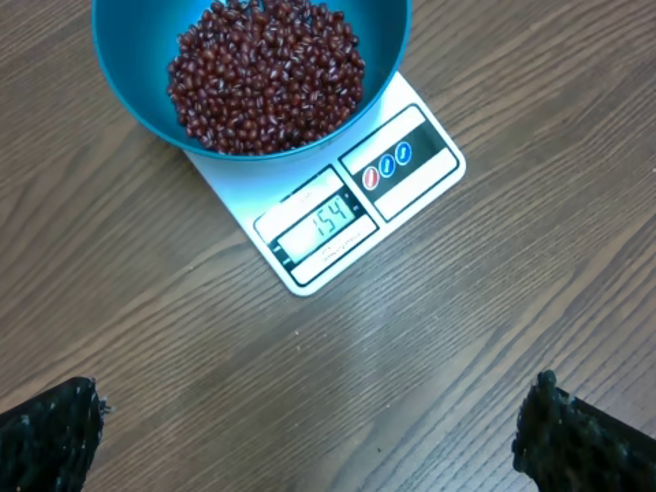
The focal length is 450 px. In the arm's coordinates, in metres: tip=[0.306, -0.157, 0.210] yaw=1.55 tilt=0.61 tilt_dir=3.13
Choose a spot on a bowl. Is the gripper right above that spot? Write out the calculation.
Bowl: pixel (125, 82)
Where the gripper would land: (317, 342)
Error right in the picture ≈ -0.104 m
Error up in the picture ≈ 0.142 m
Picture right, in the arm's axes = (cos(yaw), sin(yaw)) = (cos(1.55), sin(1.55)) = (0.021, 1.000)
Picture up, in the arm's axes = (-sin(yaw), cos(yaw)) = (-1.000, 0.021)
Move = error right × picture right + error up × picture up = -0.104 × (0.021, 1.000) + 0.142 × (-1.000, 0.021) = (-0.144, -0.101) m
Target = tip + move = (0.306, -0.157) + (-0.144, -0.101) = (0.162, -0.258) m
Distance to move = √((-0.144)² + (-0.101)²) = 0.176 m
Lined up (within 0.02 m)? 0.176 ≥ 0.02, so no
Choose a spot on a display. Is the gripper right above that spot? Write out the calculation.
Display: pixel (323, 217)
Where the gripper would land: (317, 342)
Error right in the picture ≈ 0.003 m
Error up in the picture ≈ 0.084 m
Picture right, in the arm's axes = (cos(yaw), sin(yaw)) = (cos(1.55), sin(1.55)) = (0.021, 1.000)
Picture up, in the arm's axes = (-sin(yaw), cos(yaw)) = (-1.000, 0.021)
Move = error right × picture right + error up × picture up = 0.003 × (0.021, 1.000) + 0.084 × (-1.000, 0.021) = (-0.084, 0.005) m
Target = tip + move = (0.306, -0.157) + (-0.084, 0.005) = (0.222, -0.152) m
Distance to move = √((-0.084)² + 0.005²) = 0.084 m
Lined up (within 0.02 m)? 0.084 ≥ 0.02, so no
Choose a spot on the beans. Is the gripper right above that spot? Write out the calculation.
Beans: pixel (268, 69)
Where the gripper would land: (317, 342)
Error right in the picture ≈ -0.030 m
Error up in the picture ≈ 0.166 m
Picture right, in the arm's axes = (cos(yaw), sin(yaw)) = (cos(1.55), sin(1.55)) = (0.021, 1.000)
Picture up, in the arm's axes = (-sin(yaw), cos(yaw)) = (-1.000, 0.021)
Move = error right × picture right + error up × picture up = -0.030 × (0.021, 1.000) + 0.166 × (-1.000, 0.021) = (-0.167, -0.027) m
Target = tip + move = (0.306, -0.157) + (-0.167, -0.027) = (0.139, -0.184) m
Distance to move = √((-0.167)² + (-0.027)²) = 0.169 m
Lined up (within 0.02 m)? 0.169 ≥ 0.02, so no
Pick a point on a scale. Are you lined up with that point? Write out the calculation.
Scale: pixel (410, 185)
Where the gripper would land: (317, 342)
Error right in the picture ≈ 0.064 m
Error up in the picture ≈ 0.108 m
Picture right, in the arm's axes = (cos(yaw), sin(yaw)) = (cos(1.55), sin(1.55)) = (0.021, 1.000)
Picture up, in the arm's axes = (-sin(yaw), cos(yaw)) = (-1.000, 0.021)
Move = error right × picture right + error up × picture up = 0.064 × (0.021, 1.000) + 0.108 × (-1.000, 0.021) = (-0.107, 0.066) m
Target = tip + move = (0.306, -0.157) + (-0.107, 0.066) = (0.199, -0.091) m
Distance to move = √((-0.107)² + 0.066²) = 0.126 m
Lined up (within 0.02 m)? 0.126 ≥ 0.02, so no
